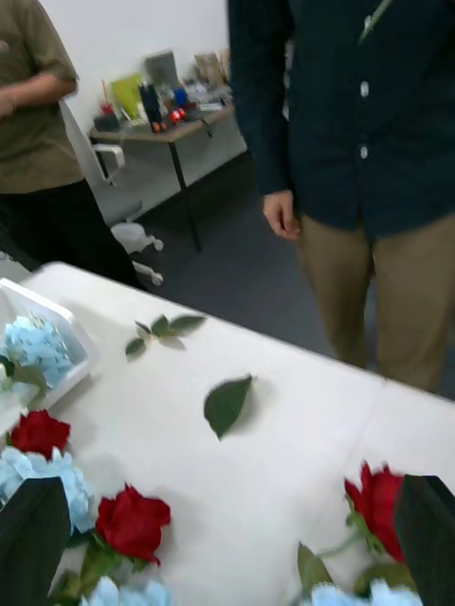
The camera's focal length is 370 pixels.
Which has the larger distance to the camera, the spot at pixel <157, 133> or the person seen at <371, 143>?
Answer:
the spot at pixel <157, 133>
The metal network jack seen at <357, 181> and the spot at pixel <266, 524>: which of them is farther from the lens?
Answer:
This image doesn't seem to have a metal network jack in it.
